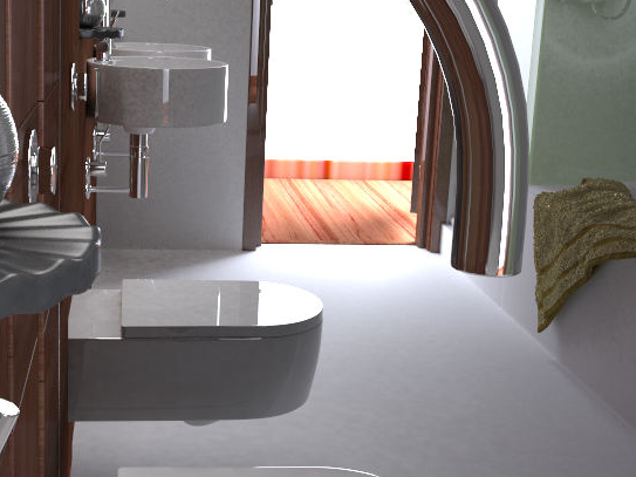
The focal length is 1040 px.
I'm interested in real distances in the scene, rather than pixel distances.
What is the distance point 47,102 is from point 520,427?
1.03 metres

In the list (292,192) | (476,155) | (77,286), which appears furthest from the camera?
(292,192)

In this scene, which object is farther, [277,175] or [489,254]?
[277,175]

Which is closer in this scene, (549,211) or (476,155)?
(476,155)

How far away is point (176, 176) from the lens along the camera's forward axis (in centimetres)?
168

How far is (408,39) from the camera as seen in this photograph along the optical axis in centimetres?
170

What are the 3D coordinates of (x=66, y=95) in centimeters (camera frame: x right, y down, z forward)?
(-40, -23, 162)

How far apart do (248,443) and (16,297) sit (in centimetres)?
137

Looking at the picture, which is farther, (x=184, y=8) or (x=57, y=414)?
(x=57, y=414)

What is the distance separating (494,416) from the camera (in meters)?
1.89

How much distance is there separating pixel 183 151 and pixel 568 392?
814mm

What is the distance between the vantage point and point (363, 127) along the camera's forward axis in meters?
1.72

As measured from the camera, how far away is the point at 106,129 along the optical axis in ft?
5.39

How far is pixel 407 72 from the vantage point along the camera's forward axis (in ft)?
5.60

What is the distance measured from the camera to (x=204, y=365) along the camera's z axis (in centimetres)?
177

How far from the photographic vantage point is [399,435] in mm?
1871

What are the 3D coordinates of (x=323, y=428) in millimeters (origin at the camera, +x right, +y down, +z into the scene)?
(9, 332, 1842)

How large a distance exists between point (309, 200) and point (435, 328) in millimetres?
322

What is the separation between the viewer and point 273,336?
1783 millimetres

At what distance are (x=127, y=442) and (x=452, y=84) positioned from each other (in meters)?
1.61

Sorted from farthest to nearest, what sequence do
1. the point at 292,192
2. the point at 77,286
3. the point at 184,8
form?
the point at 292,192
the point at 184,8
the point at 77,286

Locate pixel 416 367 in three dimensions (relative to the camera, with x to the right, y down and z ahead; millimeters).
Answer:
(170, 224, 1843)

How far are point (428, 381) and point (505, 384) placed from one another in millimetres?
140
